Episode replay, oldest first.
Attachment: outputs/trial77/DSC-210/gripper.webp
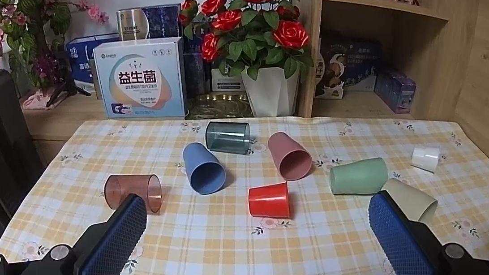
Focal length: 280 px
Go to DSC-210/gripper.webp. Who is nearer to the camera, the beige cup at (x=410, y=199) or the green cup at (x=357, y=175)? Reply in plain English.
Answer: Of the beige cup at (x=410, y=199) and the green cup at (x=357, y=175), nearest the camera position is the beige cup.
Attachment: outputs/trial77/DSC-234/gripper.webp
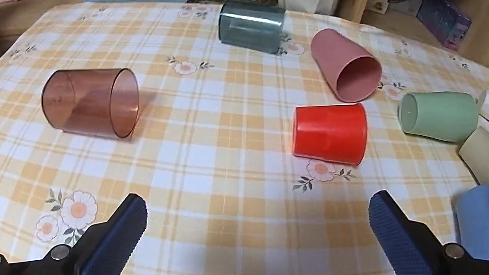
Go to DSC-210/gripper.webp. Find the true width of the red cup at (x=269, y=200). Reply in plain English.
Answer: The red cup at (x=269, y=200) has a width of 70 mm.
